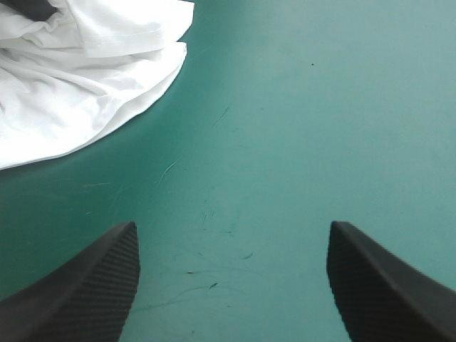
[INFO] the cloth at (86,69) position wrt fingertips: 14.2 cm to the left / 2.8 cm up / 25.6 cm forward
